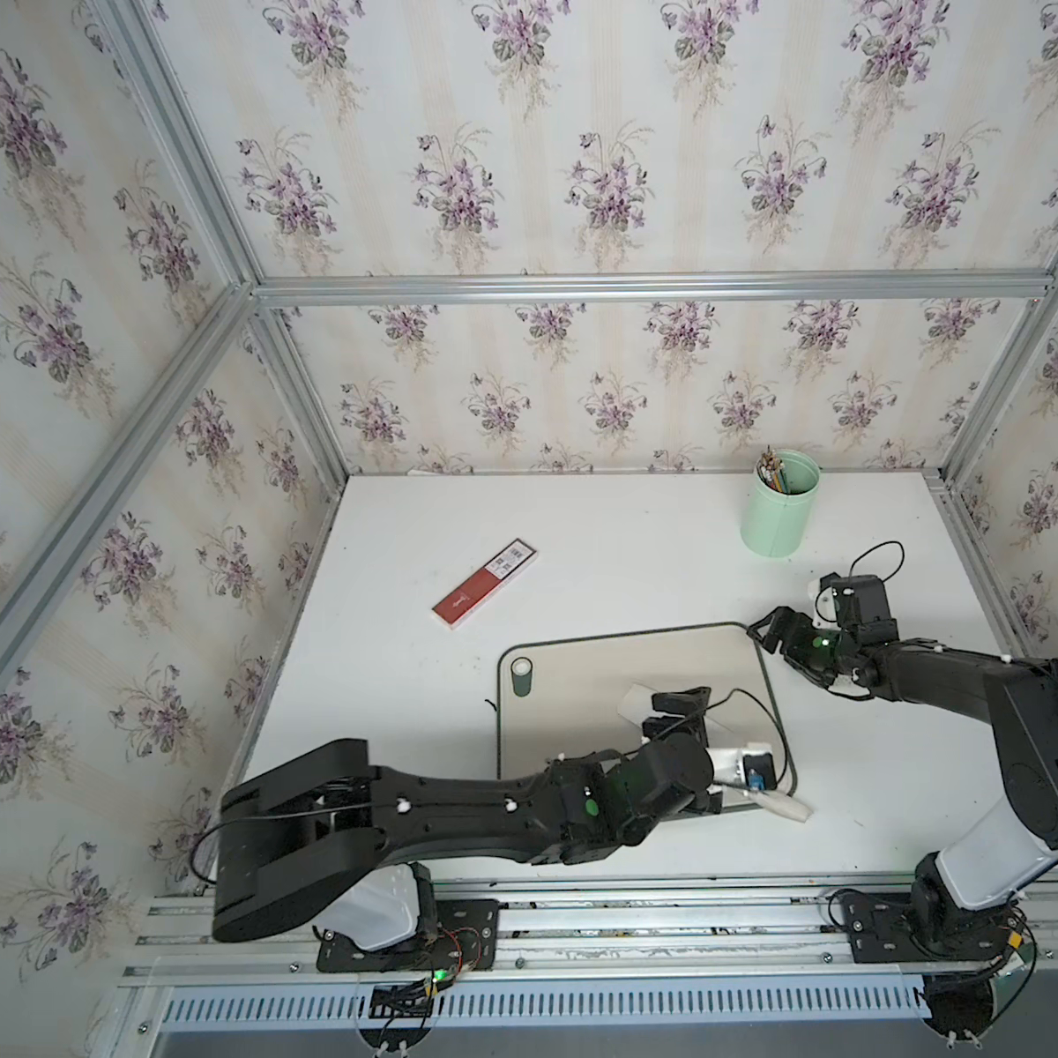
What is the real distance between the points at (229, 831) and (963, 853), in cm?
63.5
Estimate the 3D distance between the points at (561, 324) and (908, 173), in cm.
54.4
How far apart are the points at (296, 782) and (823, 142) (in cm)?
93.8
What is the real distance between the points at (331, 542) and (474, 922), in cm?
67.7
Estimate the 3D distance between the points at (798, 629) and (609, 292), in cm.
57.7
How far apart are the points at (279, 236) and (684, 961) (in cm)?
109.3
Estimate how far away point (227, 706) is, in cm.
93.3
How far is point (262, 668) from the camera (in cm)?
101.4
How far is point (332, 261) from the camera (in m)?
0.958
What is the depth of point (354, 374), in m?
1.102
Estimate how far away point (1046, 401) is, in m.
1.031
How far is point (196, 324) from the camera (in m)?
0.859
